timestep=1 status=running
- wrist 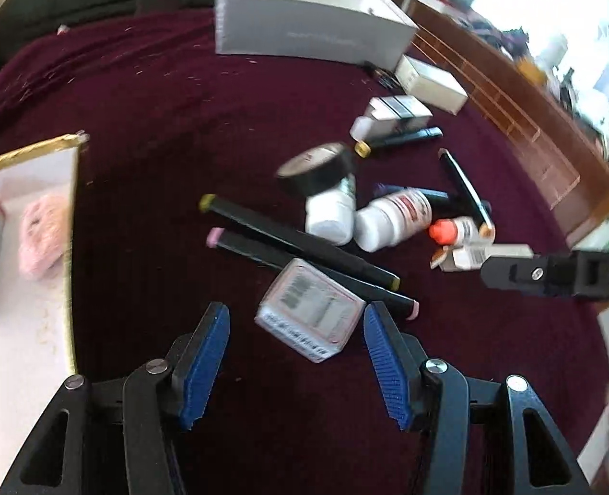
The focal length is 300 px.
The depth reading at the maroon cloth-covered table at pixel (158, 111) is 24.7 cm.
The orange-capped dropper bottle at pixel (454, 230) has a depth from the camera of 22.3 cm.
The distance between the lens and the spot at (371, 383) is 17.3 cm.
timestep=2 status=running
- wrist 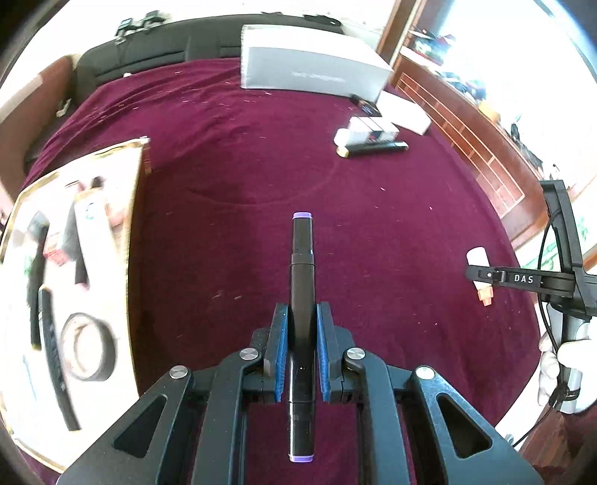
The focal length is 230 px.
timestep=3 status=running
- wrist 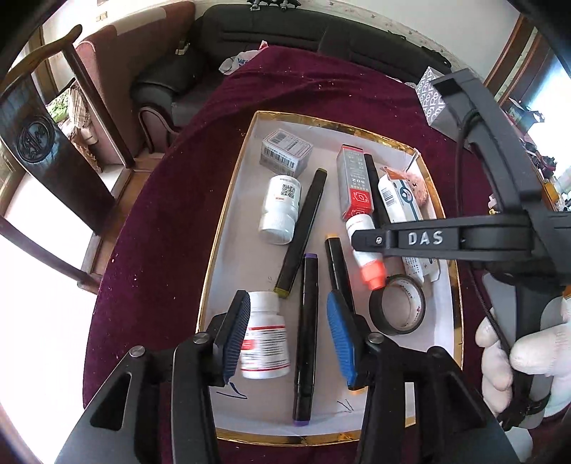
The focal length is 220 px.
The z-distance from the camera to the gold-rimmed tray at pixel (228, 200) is 17.3 cm.
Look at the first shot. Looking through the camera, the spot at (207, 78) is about 29.2 cm away.
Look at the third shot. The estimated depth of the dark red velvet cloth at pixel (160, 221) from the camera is 18.8 cm.
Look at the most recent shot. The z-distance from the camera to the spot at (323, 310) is 18.3 cm.
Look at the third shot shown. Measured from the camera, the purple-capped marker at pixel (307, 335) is 16.0 cm away.
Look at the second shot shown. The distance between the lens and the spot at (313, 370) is 9.7 cm.
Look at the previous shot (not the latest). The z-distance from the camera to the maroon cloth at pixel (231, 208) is 22.0 cm.
